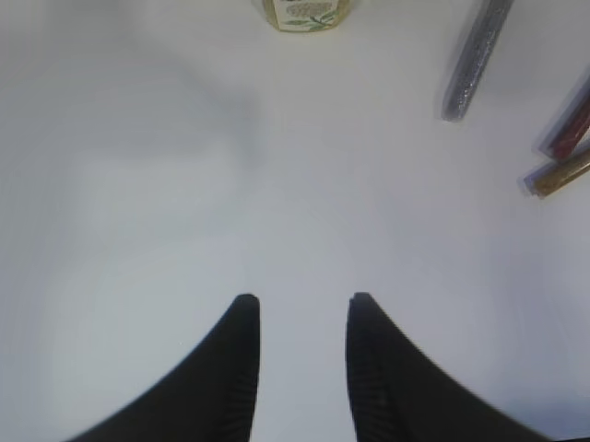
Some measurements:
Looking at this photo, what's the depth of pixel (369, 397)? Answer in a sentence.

It's 9.2 cm away.

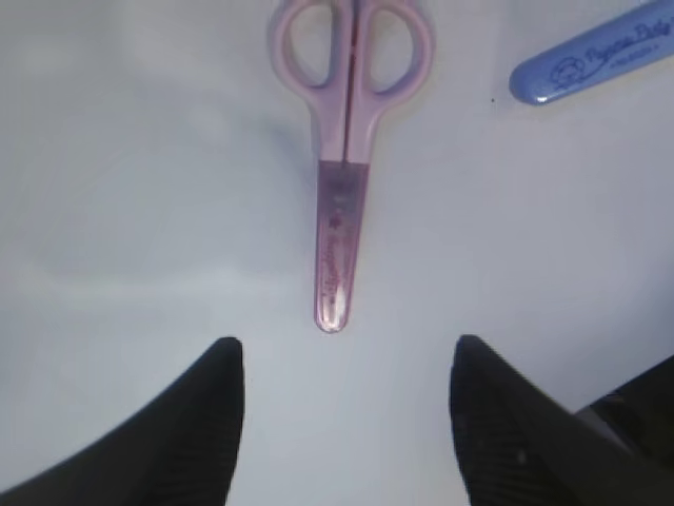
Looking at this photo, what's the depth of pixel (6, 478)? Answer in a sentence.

It's 24.0 cm away.

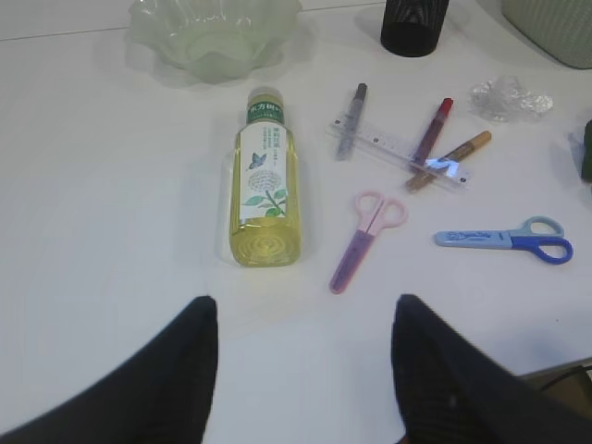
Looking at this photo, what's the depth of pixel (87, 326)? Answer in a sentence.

It's 37.5 cm away.

